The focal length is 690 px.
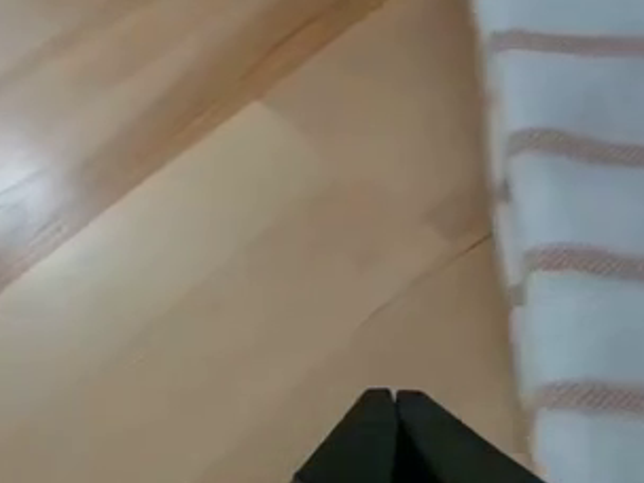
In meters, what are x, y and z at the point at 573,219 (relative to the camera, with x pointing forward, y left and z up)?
(0.187, -0.069, 0.006)

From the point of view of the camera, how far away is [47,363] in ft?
0.66

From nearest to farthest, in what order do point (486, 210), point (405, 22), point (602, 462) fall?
1. point (602, 462)
2. point (486, 210)
3. point (405, 22)

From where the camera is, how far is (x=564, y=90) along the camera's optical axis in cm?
20.1

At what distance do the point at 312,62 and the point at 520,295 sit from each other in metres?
0.12

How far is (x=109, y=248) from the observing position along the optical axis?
8.73 inches

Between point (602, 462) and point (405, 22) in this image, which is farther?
point (405, 22)

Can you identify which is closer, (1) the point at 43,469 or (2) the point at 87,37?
(1) the point at 43,469

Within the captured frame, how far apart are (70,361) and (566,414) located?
14.0 cm

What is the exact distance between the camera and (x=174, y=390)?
191 mm

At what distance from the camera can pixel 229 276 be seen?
0.686ft

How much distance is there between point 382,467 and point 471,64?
0.635ft

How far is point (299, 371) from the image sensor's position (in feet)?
0.62

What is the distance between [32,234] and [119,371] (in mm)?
64

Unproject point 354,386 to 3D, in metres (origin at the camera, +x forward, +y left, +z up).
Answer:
(0.183, -0.009, -0.039)

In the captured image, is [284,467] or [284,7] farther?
[284,7]

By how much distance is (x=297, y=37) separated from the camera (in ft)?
0.86

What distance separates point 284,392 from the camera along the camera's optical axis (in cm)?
18.5

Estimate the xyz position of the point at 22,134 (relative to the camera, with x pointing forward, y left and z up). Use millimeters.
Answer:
(257, 110, 39)

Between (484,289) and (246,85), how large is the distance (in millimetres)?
117

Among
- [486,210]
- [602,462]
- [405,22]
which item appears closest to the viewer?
[602,462]

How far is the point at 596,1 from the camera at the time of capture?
21.3 cm

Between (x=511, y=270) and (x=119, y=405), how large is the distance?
11.6 cm
